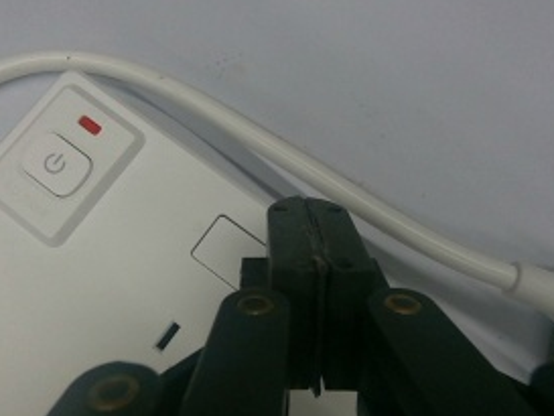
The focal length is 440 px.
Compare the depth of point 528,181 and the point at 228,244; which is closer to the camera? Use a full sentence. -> When point 528,181 and the point at 228,244 are compared by distance to the camera, the closer is the point at 228,244.
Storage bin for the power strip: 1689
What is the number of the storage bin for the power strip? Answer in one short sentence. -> The storage bin number is 1689.
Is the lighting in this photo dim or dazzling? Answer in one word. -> Dim
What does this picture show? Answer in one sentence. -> A dark gripper with closed jaws is over a white power strip with a power button and a small red light, with a white cable running alongside on a pale surface.
